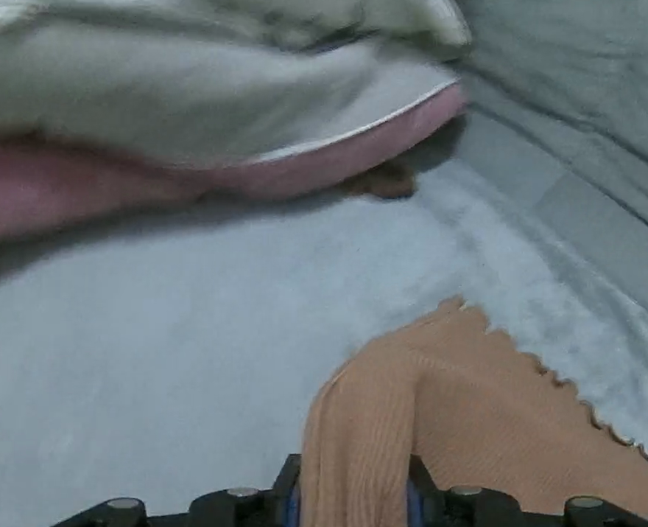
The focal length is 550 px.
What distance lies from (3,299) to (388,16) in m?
0.299

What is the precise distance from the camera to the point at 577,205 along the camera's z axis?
0.369 m

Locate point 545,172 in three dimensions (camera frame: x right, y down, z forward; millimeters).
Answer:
(166, -73, 391)

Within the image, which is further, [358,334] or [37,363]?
[358,334]

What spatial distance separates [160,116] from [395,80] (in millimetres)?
159

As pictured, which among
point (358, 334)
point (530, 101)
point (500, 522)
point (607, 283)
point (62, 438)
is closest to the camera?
point (500, 522)

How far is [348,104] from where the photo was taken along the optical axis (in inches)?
13.35

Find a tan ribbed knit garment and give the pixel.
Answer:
(486, 418)

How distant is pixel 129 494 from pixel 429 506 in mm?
126

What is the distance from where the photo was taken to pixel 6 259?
0.824 feet

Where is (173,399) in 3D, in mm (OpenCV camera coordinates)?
(-62, 54, 212)

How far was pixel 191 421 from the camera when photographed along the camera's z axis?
0.678ft

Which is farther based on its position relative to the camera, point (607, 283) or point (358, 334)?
point (607, 283)

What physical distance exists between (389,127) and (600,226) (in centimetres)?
16.5

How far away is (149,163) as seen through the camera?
30.2cm

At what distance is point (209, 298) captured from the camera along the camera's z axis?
257mm

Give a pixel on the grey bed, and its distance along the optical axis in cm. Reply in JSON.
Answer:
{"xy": [37, 418], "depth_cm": 19.4}

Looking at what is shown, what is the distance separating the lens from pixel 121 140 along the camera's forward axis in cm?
28.3

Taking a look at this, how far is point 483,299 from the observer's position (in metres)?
0.285
